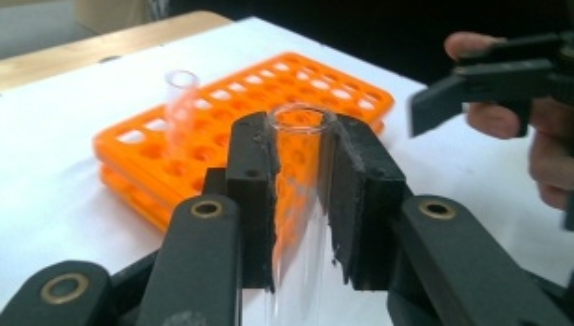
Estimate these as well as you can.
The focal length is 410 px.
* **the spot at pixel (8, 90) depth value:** 34.9 centimetres.
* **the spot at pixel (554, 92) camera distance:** 22.8 centimetres.
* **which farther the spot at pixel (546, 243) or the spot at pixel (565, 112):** The spot at pixel (546, 243).
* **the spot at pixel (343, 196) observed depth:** 9.1 centimetres.
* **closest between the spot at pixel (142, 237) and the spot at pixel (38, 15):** The spot at pixel (142, 237).
